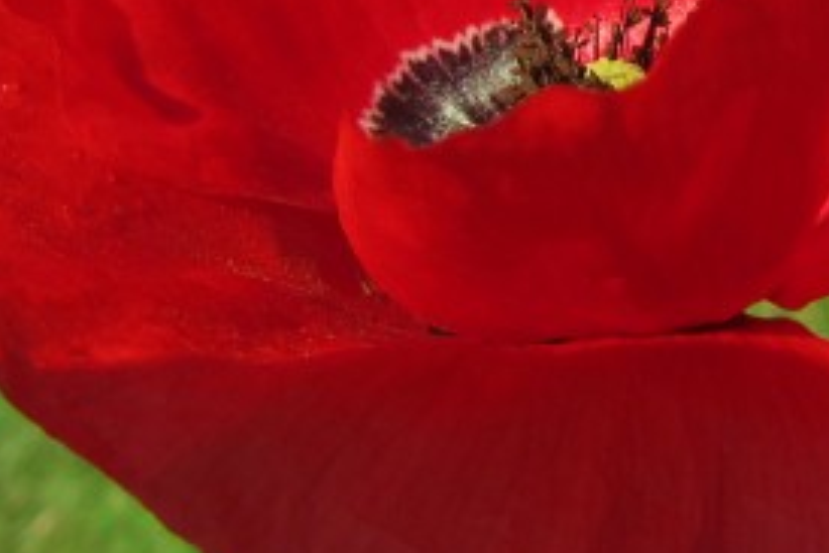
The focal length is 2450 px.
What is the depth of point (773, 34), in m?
0.117
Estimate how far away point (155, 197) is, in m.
0.131
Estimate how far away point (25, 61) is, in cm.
13.1
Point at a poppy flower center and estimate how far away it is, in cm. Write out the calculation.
Location: (515, 64)
Edge pixels: (364, 113), (673, 13)
Size in the image = √((673 - 364)² + (113 - 13)²) = 325 px
Physical size ≈ 2.0 cm
Depth = focal length × physical size / size in the image = 2450 × 2.0 / 325 = 15.1 cm
